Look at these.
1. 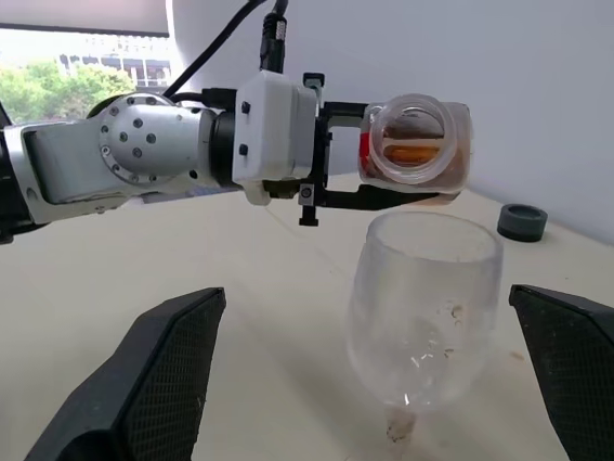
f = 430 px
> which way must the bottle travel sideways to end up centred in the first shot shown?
left
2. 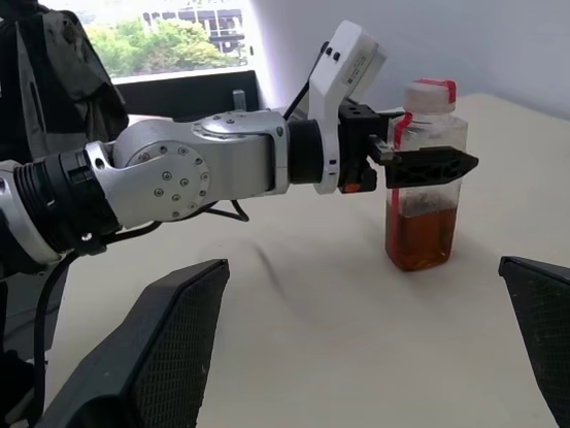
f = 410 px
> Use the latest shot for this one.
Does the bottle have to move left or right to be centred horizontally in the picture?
left
